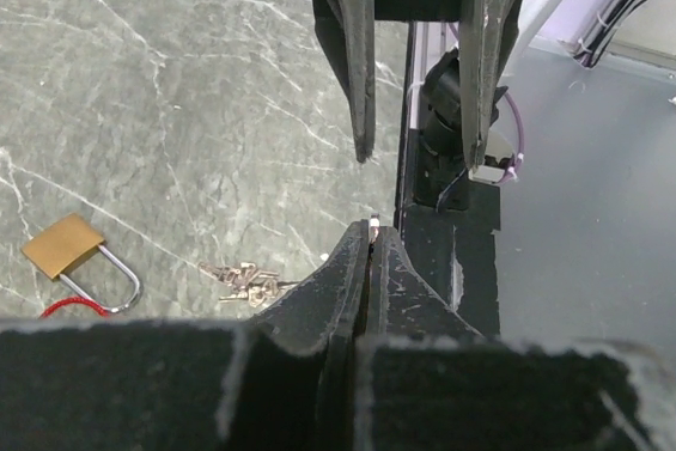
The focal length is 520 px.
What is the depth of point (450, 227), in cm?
62.3
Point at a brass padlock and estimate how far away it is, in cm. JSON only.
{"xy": [62, 247], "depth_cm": 48.9}
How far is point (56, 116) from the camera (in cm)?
58.4
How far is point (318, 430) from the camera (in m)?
0.058
